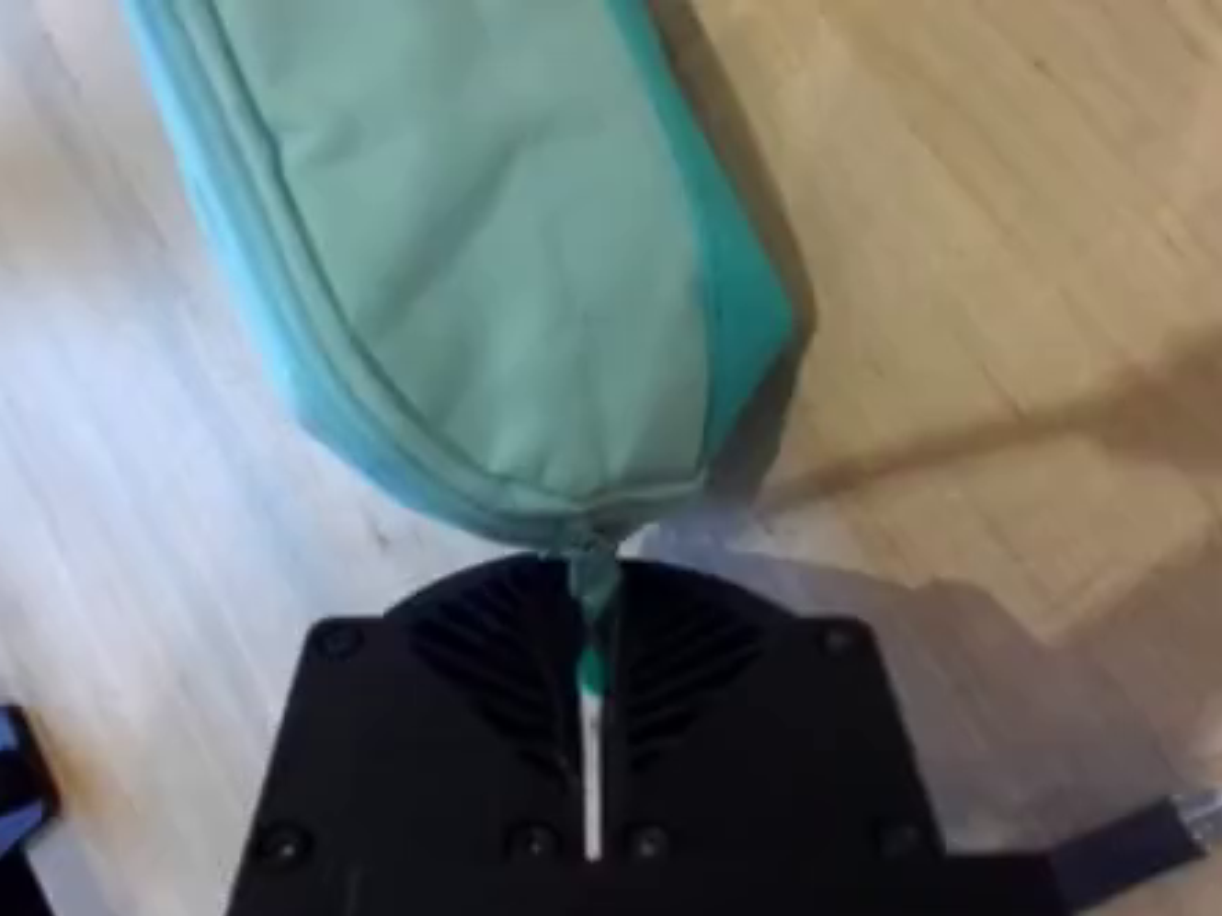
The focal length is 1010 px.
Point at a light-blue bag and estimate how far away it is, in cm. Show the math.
Position in the image: (506, 285)
Edges: (251, 327), (690, 114)
Span in the image = √((690 − 251)² + (327 − 114)²) = 488 px
Real span ≈ 9.7 cm
Depth = focal length × real span ÷ span in the image = 1010 × 9.7 ÷ 488 = 20.1 cm
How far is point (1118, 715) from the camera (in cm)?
18.4
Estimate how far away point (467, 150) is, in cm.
18.4
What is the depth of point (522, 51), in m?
0.175
